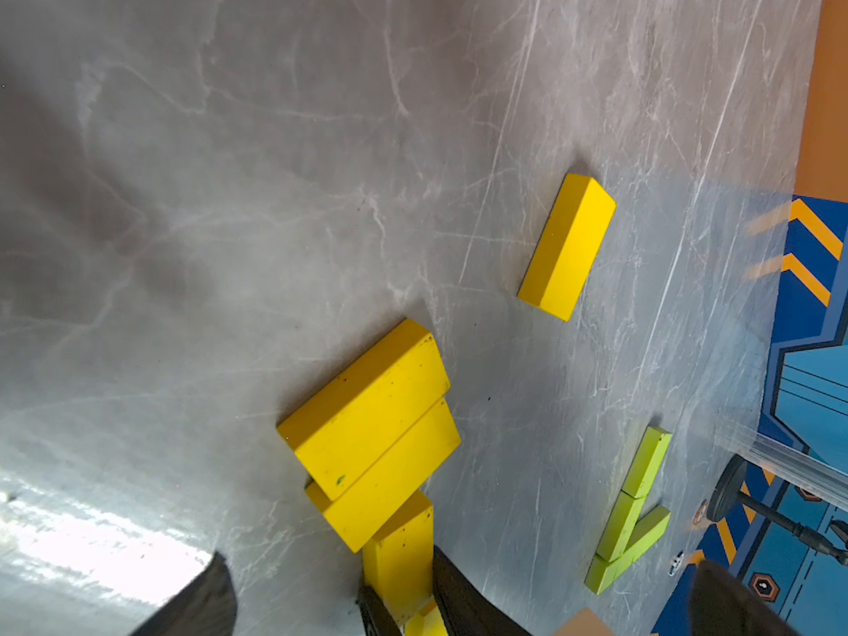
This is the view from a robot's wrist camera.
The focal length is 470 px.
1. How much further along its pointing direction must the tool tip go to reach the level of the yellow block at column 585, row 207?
About 15.2 centimeters
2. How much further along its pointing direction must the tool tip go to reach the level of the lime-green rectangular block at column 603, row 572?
About 22.2 centimeters
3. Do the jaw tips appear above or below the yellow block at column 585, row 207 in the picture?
Below
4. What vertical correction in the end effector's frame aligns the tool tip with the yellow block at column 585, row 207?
Up: 3.6 centimeters
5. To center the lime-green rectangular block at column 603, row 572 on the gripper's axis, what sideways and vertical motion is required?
Right: 12.6 centimeters; down: 29.4 centimeters
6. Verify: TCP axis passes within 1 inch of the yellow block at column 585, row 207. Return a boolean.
False
